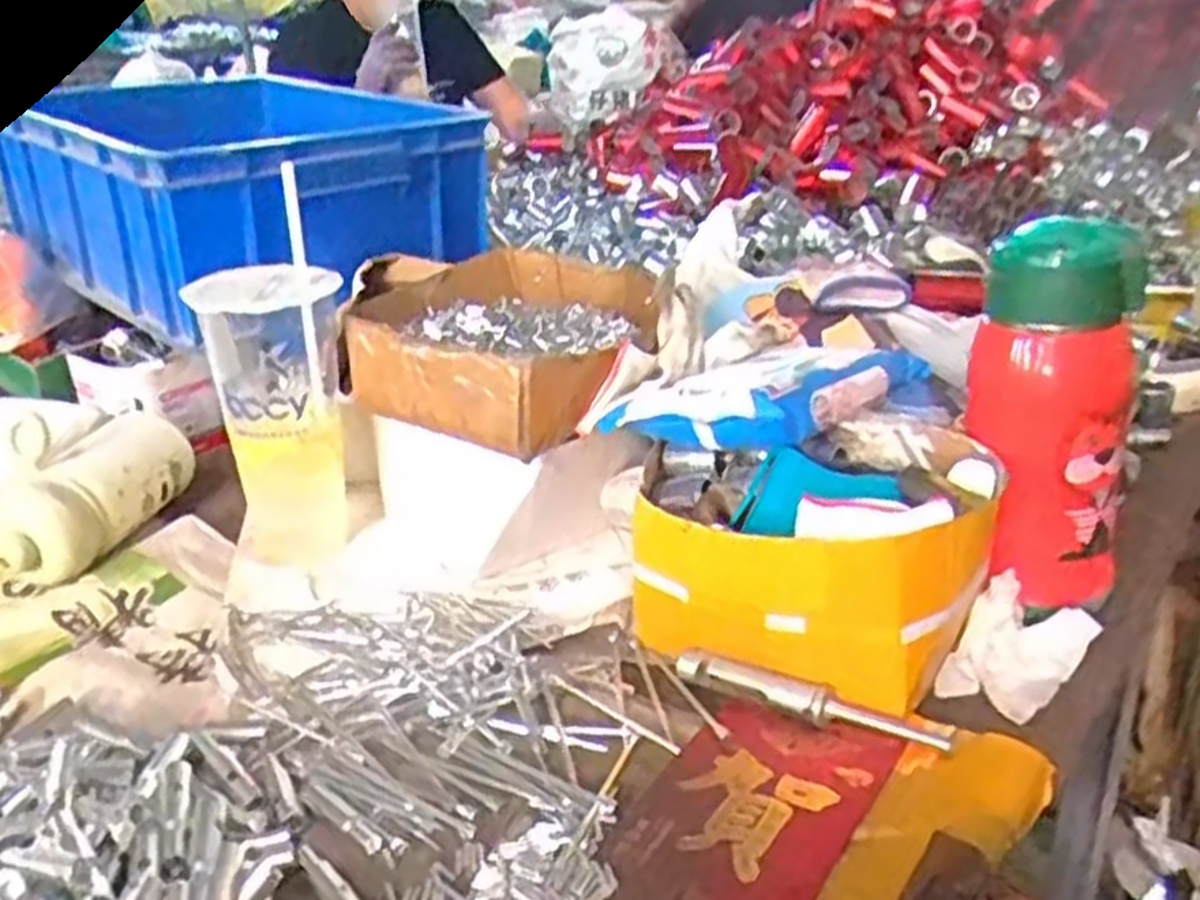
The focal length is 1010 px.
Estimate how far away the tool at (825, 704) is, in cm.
48.8
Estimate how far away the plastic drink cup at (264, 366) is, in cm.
63.9
